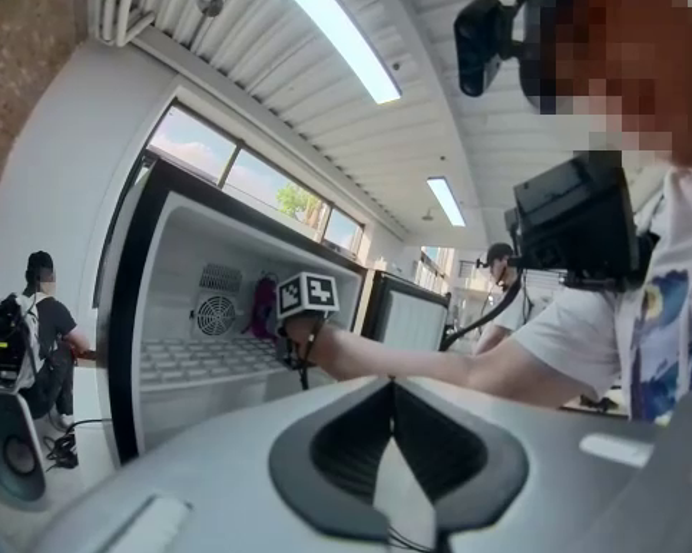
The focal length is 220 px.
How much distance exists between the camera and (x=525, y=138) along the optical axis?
127.0cm

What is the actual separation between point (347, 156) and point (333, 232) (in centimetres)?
131.2

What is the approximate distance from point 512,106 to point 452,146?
602 mm

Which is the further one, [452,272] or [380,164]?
[452,272]

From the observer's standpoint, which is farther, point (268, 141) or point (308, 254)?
point (268, 141)

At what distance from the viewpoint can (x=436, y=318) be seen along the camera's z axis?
620mm

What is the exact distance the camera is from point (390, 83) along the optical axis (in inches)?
40.62

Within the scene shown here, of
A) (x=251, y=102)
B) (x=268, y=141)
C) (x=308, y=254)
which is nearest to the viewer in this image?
(x=308, y=254)

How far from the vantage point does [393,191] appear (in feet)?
10.058

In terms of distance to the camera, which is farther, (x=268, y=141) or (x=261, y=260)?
(x=268, y=141)

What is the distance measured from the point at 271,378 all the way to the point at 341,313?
10.24 inches

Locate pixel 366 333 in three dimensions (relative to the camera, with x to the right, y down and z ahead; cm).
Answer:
(3.7, 11.1, 41.4)

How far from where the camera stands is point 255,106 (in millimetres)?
1895

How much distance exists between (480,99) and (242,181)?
2556 millimetres

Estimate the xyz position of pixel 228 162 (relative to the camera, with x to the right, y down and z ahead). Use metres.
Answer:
(-1.359, -1.257, 2.197)

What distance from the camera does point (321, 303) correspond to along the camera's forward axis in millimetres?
344

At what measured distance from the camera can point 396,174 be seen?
102.67 inches

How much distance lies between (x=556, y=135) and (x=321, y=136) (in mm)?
2381

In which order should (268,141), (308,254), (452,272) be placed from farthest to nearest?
(452,272) > (268,141) > (308,254)

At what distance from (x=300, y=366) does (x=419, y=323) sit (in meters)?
0.338

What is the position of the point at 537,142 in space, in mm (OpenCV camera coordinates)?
(1616, -1192, 1237)

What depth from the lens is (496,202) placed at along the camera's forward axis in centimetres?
234.6

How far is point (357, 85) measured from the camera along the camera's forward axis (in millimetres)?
1444
